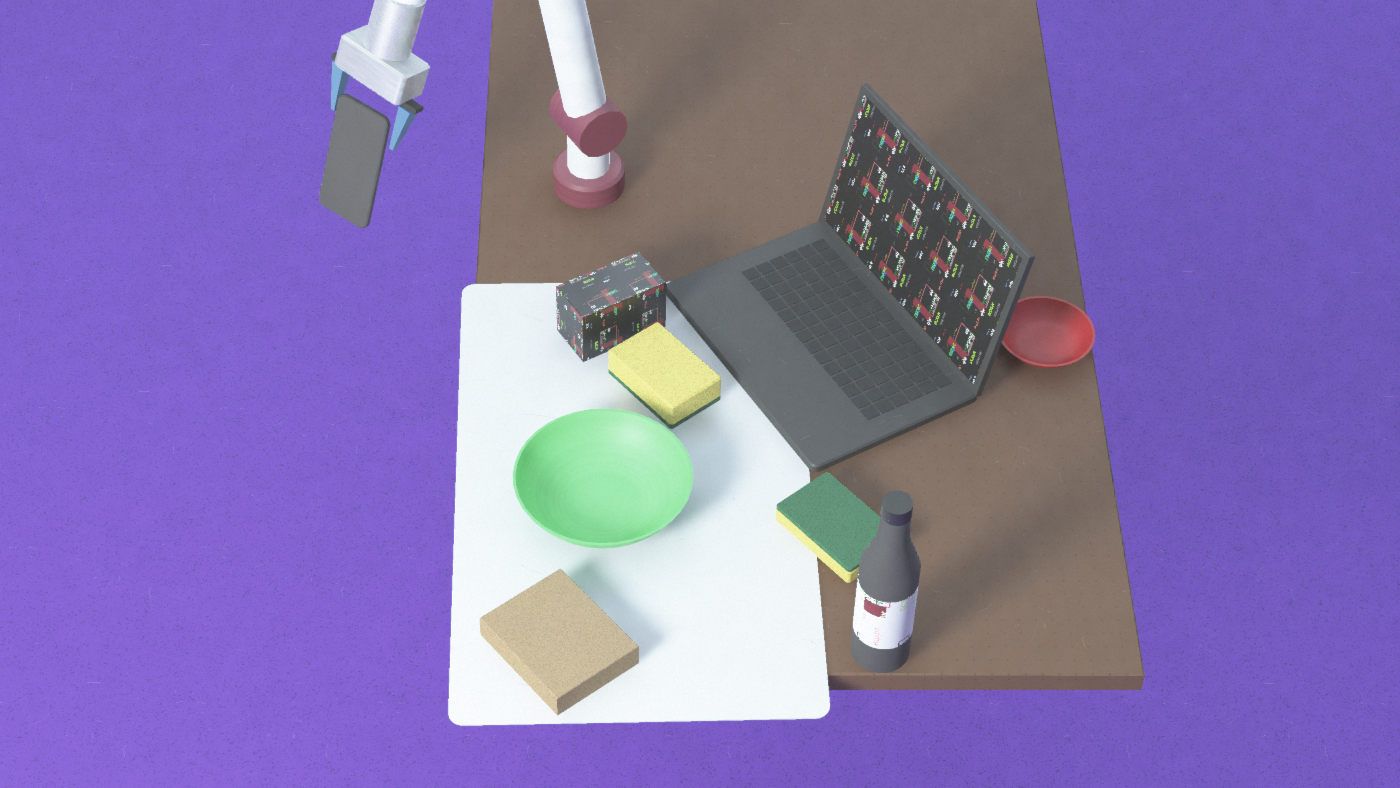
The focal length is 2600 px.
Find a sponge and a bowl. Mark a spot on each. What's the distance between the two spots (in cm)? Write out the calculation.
Sponge: at (664, 375), depth ≈ 284.1 cm
Bowl: at (602, 477), depth ≈ 278.3 cm
Difference across the image ≈ 12.8 cm
Depth difference = 284.1 − 278.3 = 5.8 cm
Straight-line distance = √(difference across the image² + depth difference²) = √(12.8² + 5.8²) = 14.1 cm
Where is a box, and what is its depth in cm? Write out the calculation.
Position in the image: (610, 305)
Edges: (557, 329), (665, 283)
Apparent span = √((665 − 557)² + (329 − 283)²) = 117 px
Actual span ≈ 13.3 cm
Depth = focal length × actual span / apparent span = 2600 × 13.3 / 117 = 295.6 cm
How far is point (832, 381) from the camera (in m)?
2.874
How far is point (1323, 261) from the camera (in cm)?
422.2
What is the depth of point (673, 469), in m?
2.764
